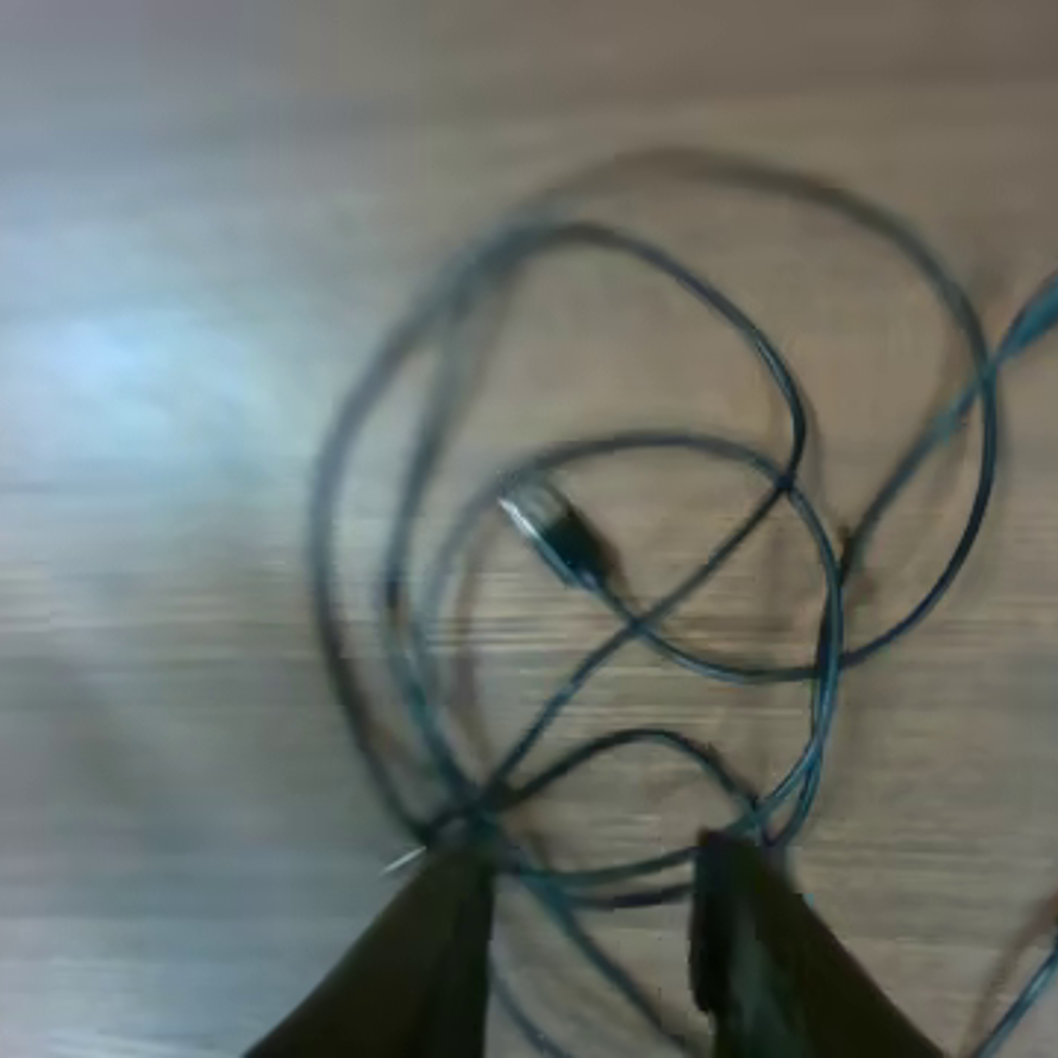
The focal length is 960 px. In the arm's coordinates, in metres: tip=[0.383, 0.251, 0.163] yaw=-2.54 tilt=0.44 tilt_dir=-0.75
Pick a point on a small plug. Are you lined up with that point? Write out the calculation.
Small plug: at (539, 509)
Going straight down, the gripper lands at: (670, 652)
Gap right in the image: about -0.038 m
Gap up in the image: about 0.040 m
Image right, in the arm's axes = (cos(yaw), sin(yaw)) = (cos(-2.54), sin(-2.54)) = (-0.824, -0.566)
Image up, in the arm's axes = (-sin(yaw), cos(yaw)) = (0.566, -0.824)
Move = gap right * image right + gap up * image up = -0.038 * (-0.824, -0.566) + 0.040 * (0.566, -0.824) = (0.054, -0.011) m
Target = tip + move = (0.383, 0.251) + (0.054, -0.011) = (0.437, 0.240) m
Length of the move = sqrt(0.054^2 + (-0.011)^2) = 0.055 m
Lined up (within 0.02 m)? 0.055 >= 0.02, so no
